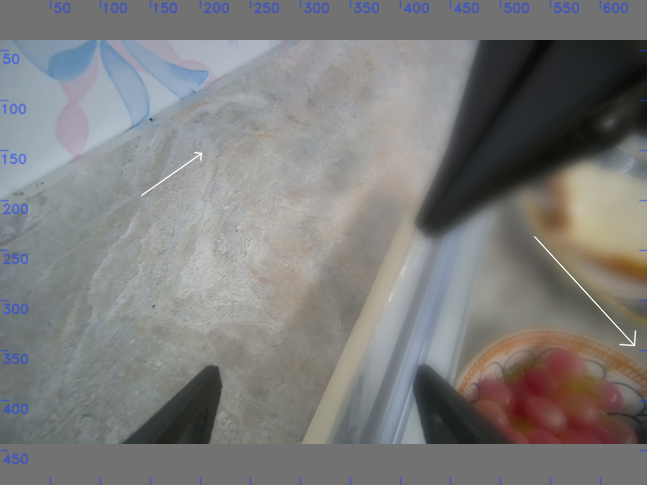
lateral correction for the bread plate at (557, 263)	right
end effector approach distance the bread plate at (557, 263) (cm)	10.6
